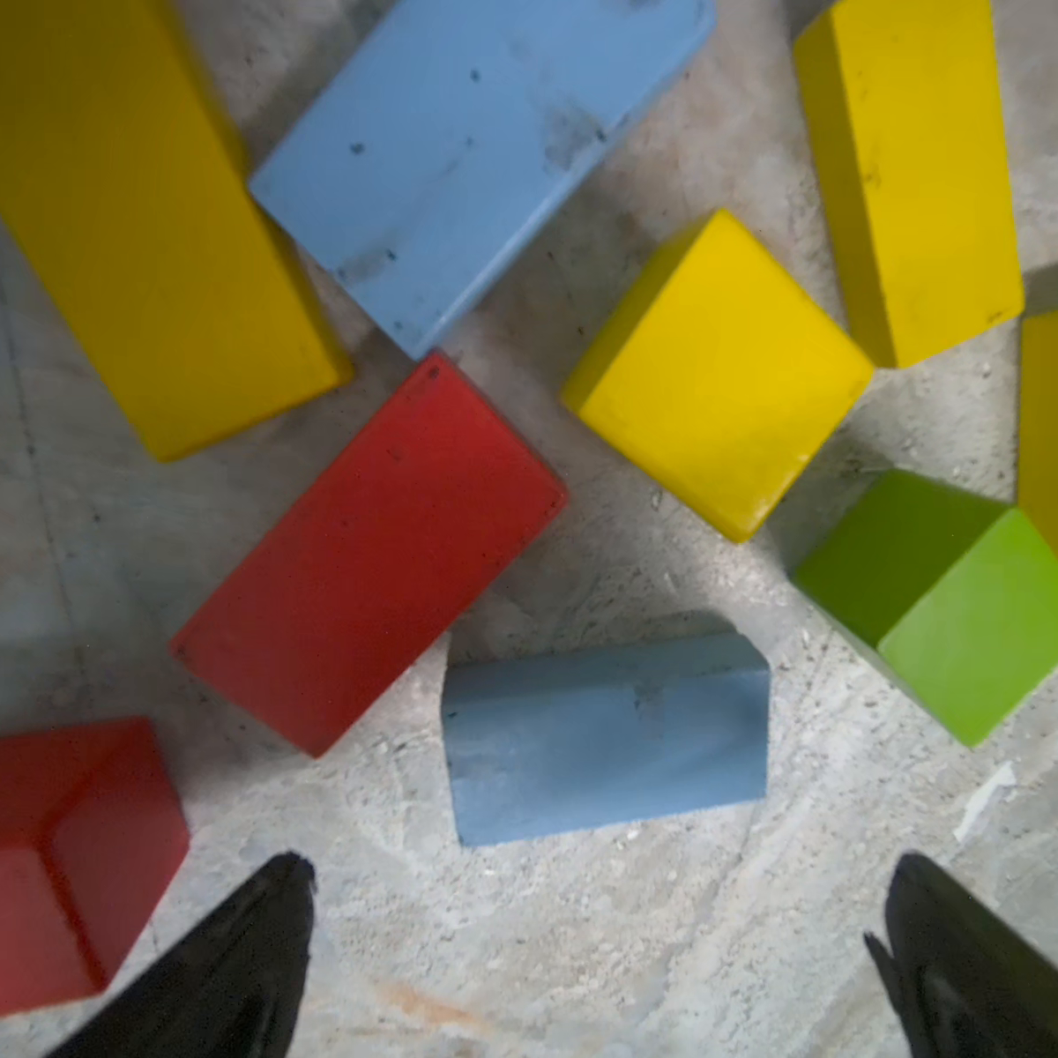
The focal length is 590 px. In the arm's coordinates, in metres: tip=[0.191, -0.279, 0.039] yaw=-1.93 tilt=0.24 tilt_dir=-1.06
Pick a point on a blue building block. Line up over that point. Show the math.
Blue building block: pixel (603, 738)
Spot straight below the gripper: (583, 795)
Offset right in the picture ≈ 0.003 m
Offset up in the picture ≈ 0.011 m
Picture right, in the arm's axes = (cos(yaw), sin(yaw)) = (cos(-1.93), sin(-1.93)) = (-0.352, -0.936)
Picture up, in the arm's axes = (-sin(yaw), cos(yaw)) = (0.936, -0.352)
Move = offset right × picture right + offset up × picture up = 0.003 × (-0.352, -0.936) + 0.011 × (0.936, -0.352) = (0.009, -0.007) m
Goal = tip + move = (0.191, -0.279) + (0.009, -0.007) = (0.200, -0.286) m
Distance to move = √(0.009² + (-0.007)²) = 0.011 m
Lined up before the move (within 0.02 m)? 0.011 < 0.02, so yes
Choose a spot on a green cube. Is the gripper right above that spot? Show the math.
Green cube: pixel (953, 603)
Spot straight below the gripper: (583, 795)
Offset right in the picture ≈ 0.058 m
Offset up in the picture ≈ 0.039 m
Picture right, in the arm's axes = (cos(yaw), sin(yaw)) = (cos(-1.93), sin(-1.93)) = (-0.352, -0.936)
Picture up, in the arm's axes = (-sin(yaw), cos(yaw)) = (0.936, -0.352)
Move = offset right × picture right + offset up × picture up = 0.058 × (-0.352, -0.936) + 0.039 × (0.936, -0.352) = (0.016, -0.068) m
Goal = tip + move = (0.191, -0.279) + (0.016, -0.068) = (0.207, -0.347) m
Distance to move = √(0.016² + (-0.068)²) = 0.070 m
Lined up (within 0.02 m)? 0.070 ≥ 0.02, so no
